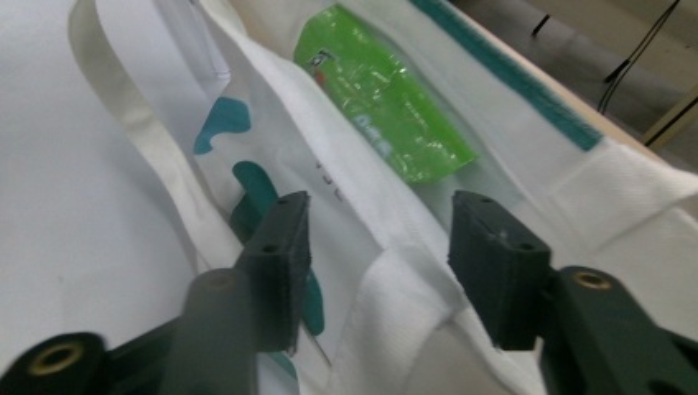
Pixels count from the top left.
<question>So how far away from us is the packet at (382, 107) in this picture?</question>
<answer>The packet at (382, 107) sits about 16.2 centimeters away.</answer>
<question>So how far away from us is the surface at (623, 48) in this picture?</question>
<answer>The surface at (623, 48) sits about 122.2 centimeters away.</answer>
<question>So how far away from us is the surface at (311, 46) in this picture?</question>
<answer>The surface at (311, 46) sits about 18.9 centimeters away.</answer>
